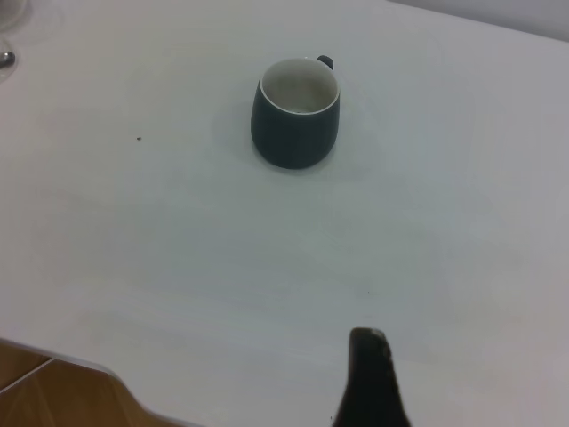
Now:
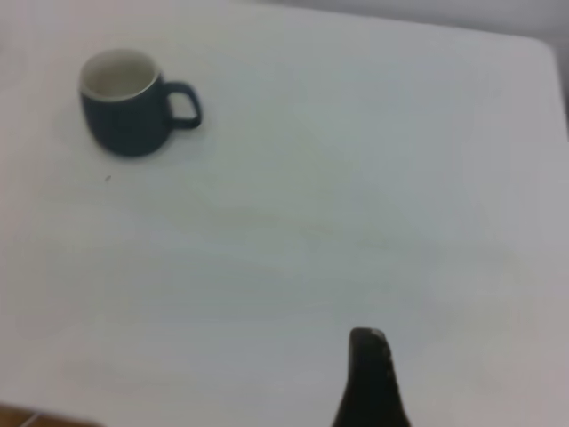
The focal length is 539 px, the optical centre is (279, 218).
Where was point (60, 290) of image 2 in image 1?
[84, 241]
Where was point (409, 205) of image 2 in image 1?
[436, 193]
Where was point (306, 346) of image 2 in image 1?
[320, 320]
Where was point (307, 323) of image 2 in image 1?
[323, 298]
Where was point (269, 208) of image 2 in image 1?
[296, 182]
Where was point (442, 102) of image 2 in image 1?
[480, 93]
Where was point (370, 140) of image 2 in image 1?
[403, 124]
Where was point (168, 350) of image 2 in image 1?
[184, 310]
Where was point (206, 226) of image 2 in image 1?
[231, 193]
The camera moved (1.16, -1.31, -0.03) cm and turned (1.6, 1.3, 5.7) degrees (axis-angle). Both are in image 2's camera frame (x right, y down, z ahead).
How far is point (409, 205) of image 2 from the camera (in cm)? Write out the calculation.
In image 1: (436, 193)
Lens distortion: small
With the camera's turn undone = (436, 193) rotated by (-1.6, -1.3, -5.7) degrees = (420, 193)
Disparity in y = 193 - 205 = -12 px
Pixels from centre = 193 - 218 = -25 px
Depth = (focal length * move down - pixels from centre * move ahead) / disparity = (539 * (-1.31) - (-25) * (-0.03)) / (-12) = (-706.09 - 0.75) / (-12) = -706.84 / (-12) = 58.9 cm
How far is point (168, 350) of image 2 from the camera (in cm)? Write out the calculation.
In image 1: (184, 310)
Lens distortion: small
With the camera's turn undone = (184, 310) rotated by (-1.6, -1.3, -5.7) degrees = (181, 336)
Disparity in y = 336 - 350 = -14 px
Pixels from centre = 336 - 218 = 118 px
Depth = (focal length * move down - pixels from centre * move ahead) / disparity = (539 * (-1.31) - 118 * (-0.03)) / (-14) = (-706.09 - (-3.54)) / (-14) = -702.55 / (-14) = 50.2 cm
